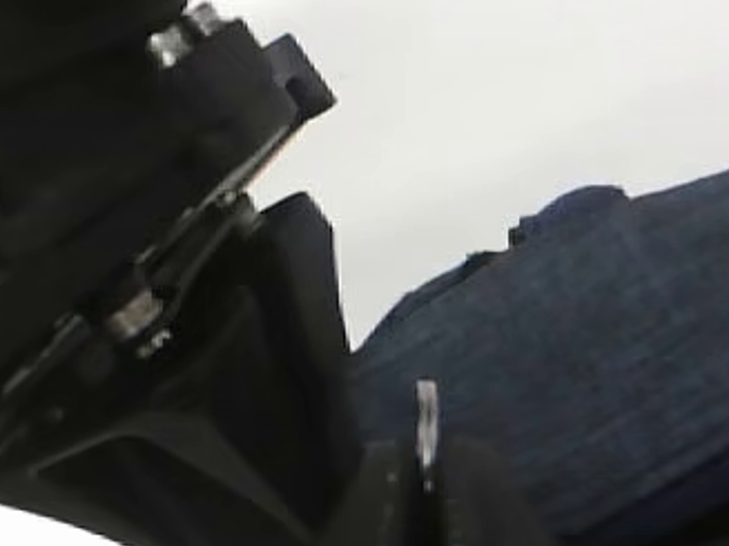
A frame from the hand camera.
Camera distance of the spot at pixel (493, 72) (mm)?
544 mm
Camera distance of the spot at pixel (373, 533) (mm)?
94 mm
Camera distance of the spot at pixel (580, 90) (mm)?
523 mm
